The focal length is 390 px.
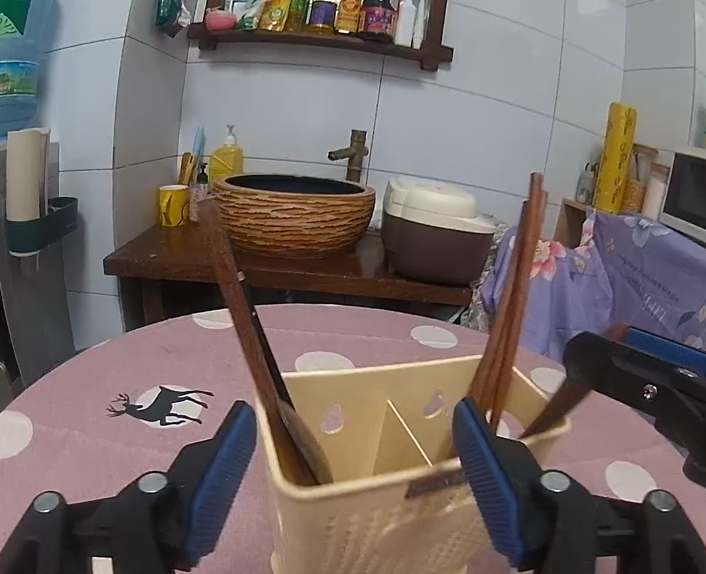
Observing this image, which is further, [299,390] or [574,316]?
[574,316]

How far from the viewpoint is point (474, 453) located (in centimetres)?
9.0

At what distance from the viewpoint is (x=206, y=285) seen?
0.886 m

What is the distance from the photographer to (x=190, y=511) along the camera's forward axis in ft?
0.214

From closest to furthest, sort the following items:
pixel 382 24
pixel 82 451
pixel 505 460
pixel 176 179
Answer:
pixel 505 460
pixel 82 451
pixel 382 24
pixel 176 179

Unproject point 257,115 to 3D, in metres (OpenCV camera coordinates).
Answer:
(-0.283, -0.511, 1.065)

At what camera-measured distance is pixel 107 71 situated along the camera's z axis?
0.625 metres

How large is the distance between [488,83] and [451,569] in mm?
1252

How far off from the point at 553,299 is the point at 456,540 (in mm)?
710

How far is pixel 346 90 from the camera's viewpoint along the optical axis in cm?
106.0

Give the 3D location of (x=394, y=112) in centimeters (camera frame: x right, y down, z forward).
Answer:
(12.5, -52.5, 109.4)

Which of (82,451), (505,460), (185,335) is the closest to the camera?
(505,460)

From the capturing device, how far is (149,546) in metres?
0.052

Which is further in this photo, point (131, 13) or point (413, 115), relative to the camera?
point (413, 115)

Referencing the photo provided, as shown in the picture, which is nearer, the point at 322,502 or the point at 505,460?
the point at 505,460

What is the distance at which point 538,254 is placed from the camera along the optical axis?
0.796m

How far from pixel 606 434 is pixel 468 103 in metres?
1.036

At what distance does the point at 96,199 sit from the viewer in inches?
28.60

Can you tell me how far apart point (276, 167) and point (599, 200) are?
3.299ft

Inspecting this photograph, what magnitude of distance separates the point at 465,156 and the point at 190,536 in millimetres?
1250

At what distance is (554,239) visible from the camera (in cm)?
126.9

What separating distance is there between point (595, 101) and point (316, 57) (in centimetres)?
97.2

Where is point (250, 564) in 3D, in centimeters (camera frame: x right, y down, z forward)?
(-7.1, 19.0, 21.4)
